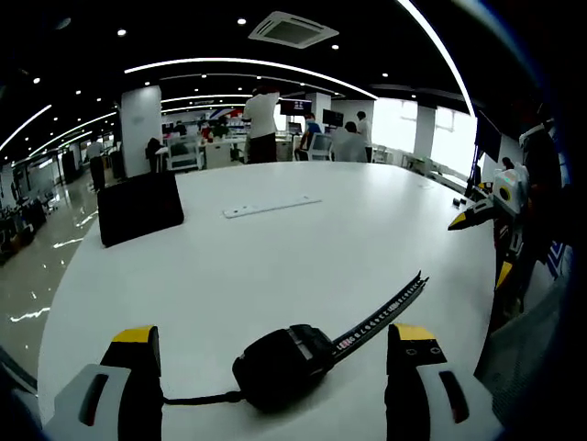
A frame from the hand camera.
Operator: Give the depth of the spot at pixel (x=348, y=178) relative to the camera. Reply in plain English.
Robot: Measured from the camera, the spot at pixel (x=348, y=178) is 0.893 metres away.
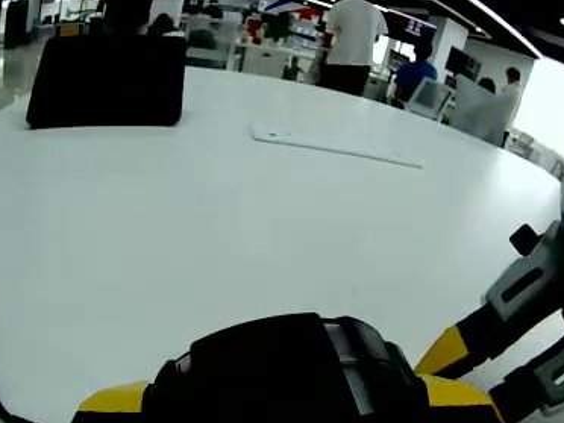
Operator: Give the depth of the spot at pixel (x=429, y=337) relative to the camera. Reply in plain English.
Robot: Measured from the camera, the spot at pixel (x=429, y=337) is 0.190 metres away.
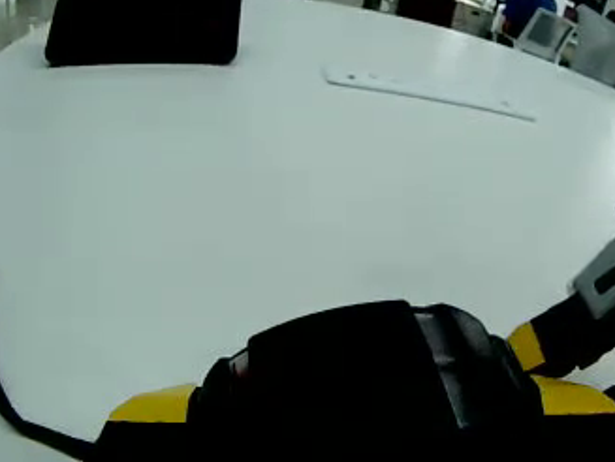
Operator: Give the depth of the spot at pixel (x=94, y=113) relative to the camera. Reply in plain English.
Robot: Measured from the camera, the spot at pixel (x=94, y=113) is 0.290 metres away.
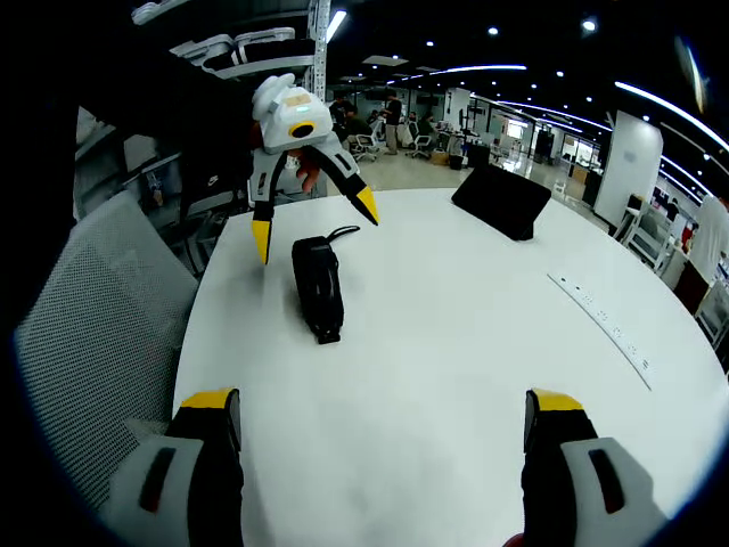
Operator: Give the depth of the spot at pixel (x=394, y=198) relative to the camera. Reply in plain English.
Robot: Measured from the camera, the spot at pixel (x=394, y=198) is 0.589 metres away.
